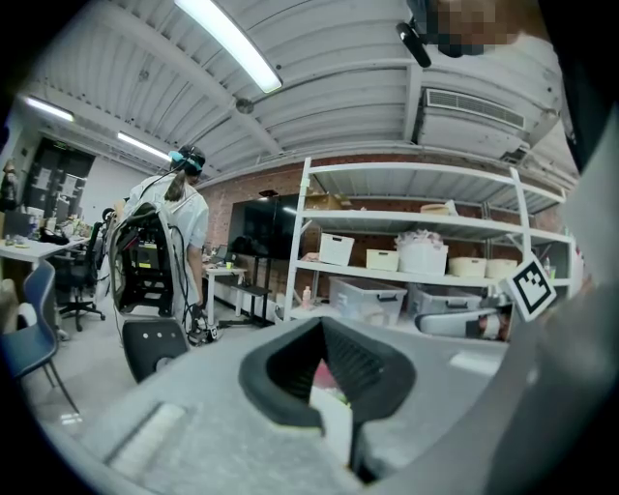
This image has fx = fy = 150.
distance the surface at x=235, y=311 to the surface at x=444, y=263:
2.63 m
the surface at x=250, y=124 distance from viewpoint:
1.51 m
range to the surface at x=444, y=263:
0.84 m
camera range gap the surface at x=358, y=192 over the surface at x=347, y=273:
0.55 m
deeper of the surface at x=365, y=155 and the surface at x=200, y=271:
the surface at x=365, y=155
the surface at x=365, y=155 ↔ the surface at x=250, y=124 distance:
1.58 m
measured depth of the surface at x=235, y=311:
2.02 m
